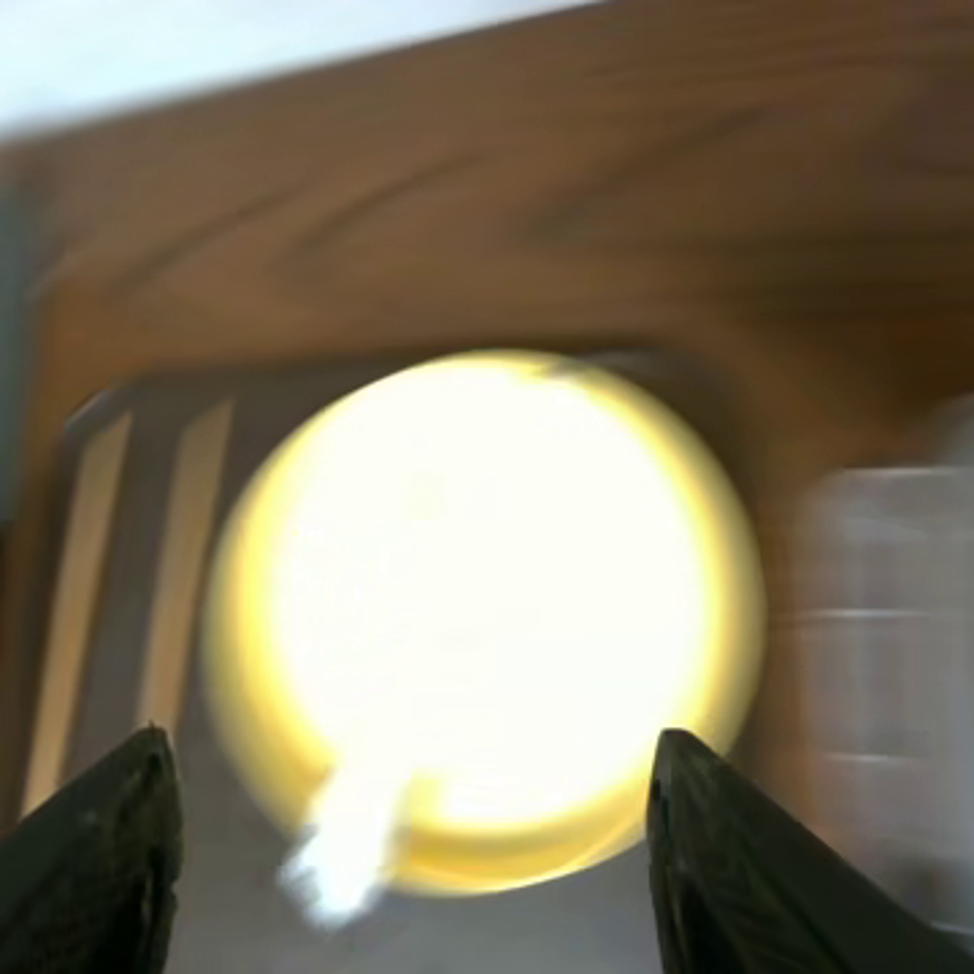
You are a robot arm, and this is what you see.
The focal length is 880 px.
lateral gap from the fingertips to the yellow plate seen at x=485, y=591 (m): right: 0.029
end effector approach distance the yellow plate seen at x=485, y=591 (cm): 20.8
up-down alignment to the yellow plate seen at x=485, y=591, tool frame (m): down: 0.100
